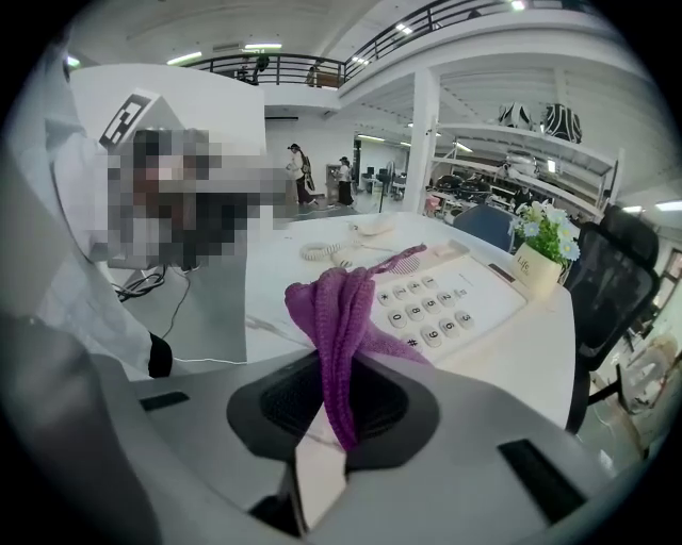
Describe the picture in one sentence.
A gripper holds a purple cloth over a large-button telephone on a white table, with a flower pot, office chairs and people in a bright workspace behind.
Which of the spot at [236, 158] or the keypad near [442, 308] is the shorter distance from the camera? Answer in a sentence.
Comparing how far the spot at [236, 158] and the keypad near [442, 308] are from the camera, the nearer is the spot at [236, 158].
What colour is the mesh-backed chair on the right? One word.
Black
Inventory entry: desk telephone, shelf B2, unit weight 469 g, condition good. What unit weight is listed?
469 g
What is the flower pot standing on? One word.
Table
